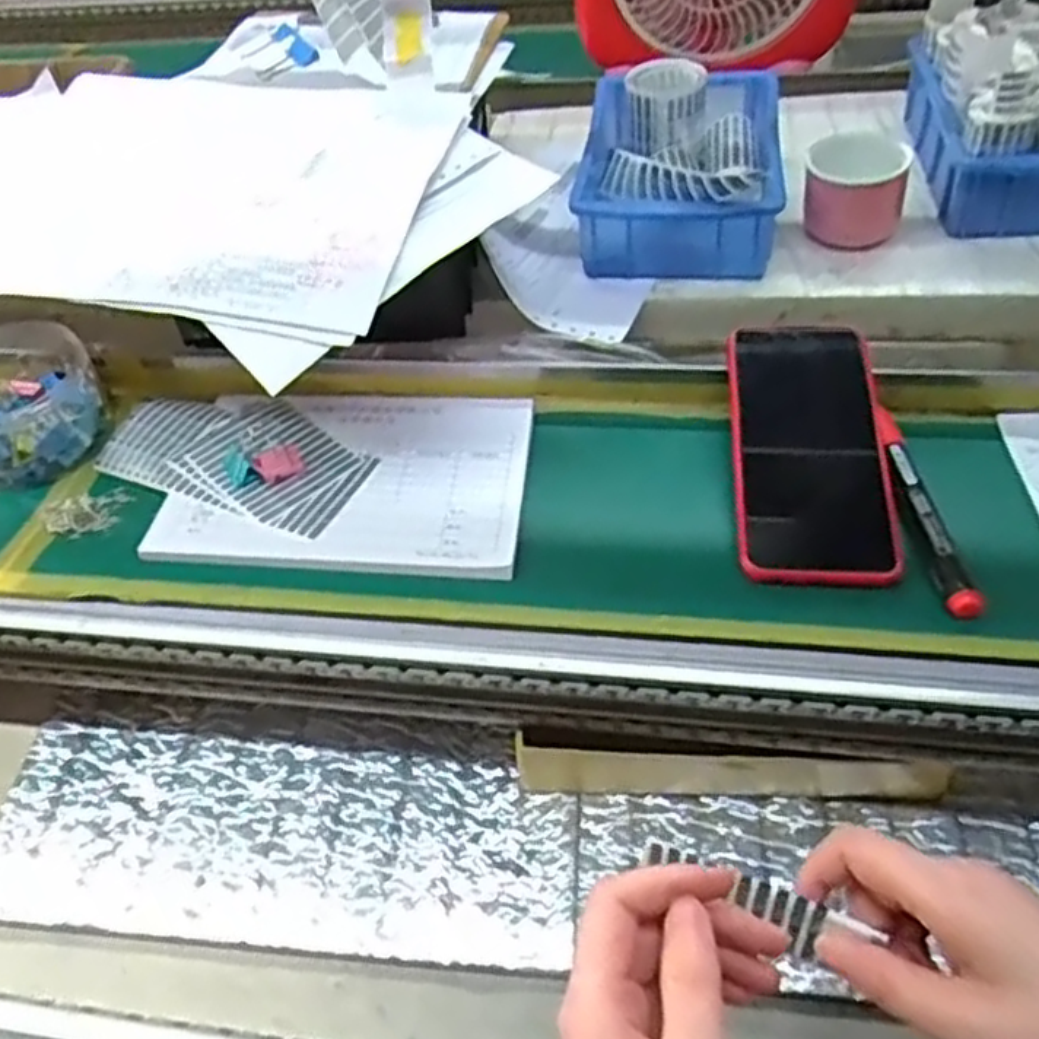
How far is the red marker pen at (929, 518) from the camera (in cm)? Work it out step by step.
Edge pixels: (876, 408), (981, 615)
Physical span across the line of sight ≈ 12.0 cm
Span in the image = √((981 − 876)² + (615 − 408)²) = 232 px
Focal length ≈ 960 px
Depth = focal length × physical span ÷ span in the image = 960 × 12.0 ÷ 232 = 49.7 cm
